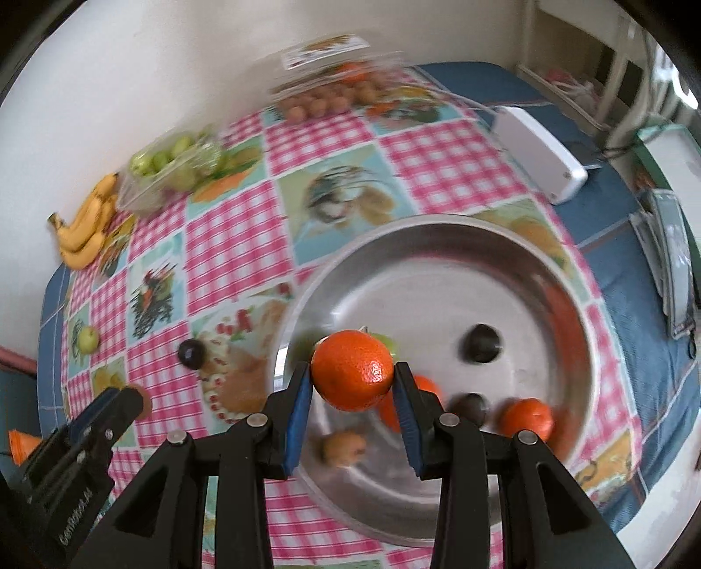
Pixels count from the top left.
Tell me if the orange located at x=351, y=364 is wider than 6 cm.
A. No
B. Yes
A
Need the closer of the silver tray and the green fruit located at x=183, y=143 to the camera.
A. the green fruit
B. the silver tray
B
